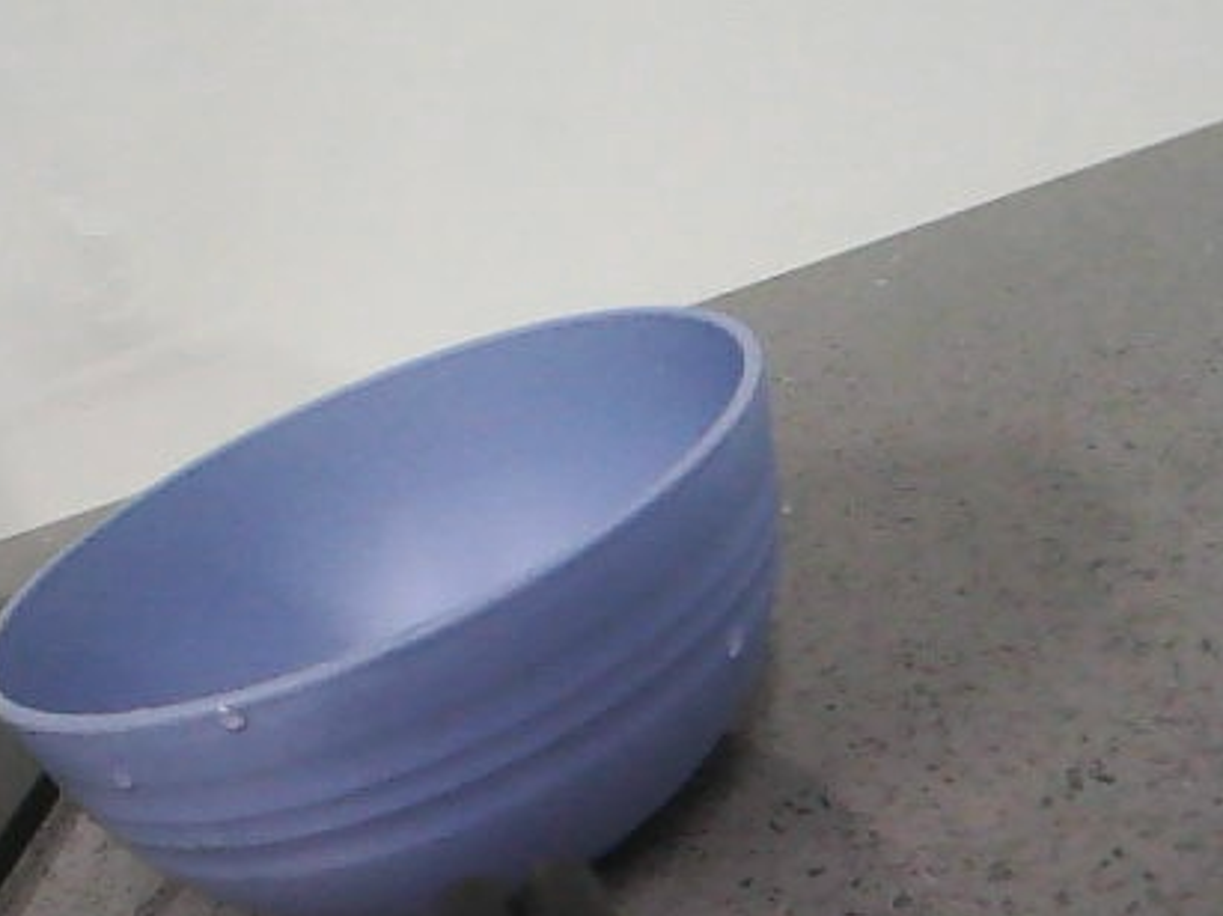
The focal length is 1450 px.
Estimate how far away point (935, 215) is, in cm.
55.6
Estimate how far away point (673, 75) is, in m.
0.535
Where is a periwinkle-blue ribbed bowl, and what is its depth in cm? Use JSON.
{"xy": [435, 629], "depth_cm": 19.5}
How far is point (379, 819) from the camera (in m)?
0.211
